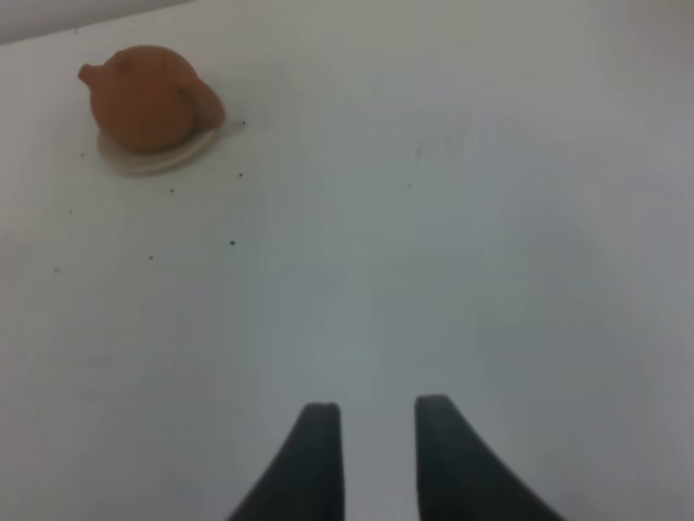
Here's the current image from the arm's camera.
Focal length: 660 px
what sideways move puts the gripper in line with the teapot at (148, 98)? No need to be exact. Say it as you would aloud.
Left fourteen centimetres

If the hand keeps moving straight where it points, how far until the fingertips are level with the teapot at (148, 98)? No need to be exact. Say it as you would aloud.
Forty-two centimetres

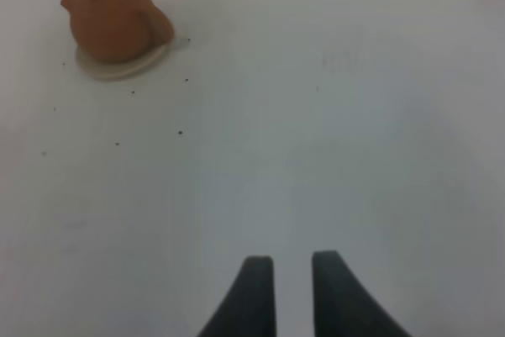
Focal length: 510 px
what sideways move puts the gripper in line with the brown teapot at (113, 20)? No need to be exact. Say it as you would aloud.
Left fourteen centimetres

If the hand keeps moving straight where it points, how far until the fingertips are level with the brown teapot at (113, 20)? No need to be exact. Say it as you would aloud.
Forty-two centimetres

